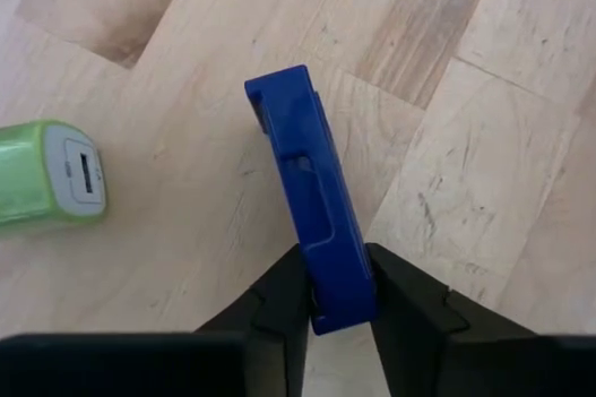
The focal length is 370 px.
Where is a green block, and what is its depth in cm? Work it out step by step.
Pixel: (22, 177)
Opposite edges: (7, 126), (24, 227)
Apparent span = √((24 - 7)² + (227 - 126)²) = 102 px
Actual span ≈ 2.7 cm
Distance from the camera = focal length · actual span / apparent span = 370 · 2.7 / 102 = 9.8 cm
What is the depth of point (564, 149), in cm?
11.4
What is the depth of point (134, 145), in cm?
11.9
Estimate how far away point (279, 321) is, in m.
0.061
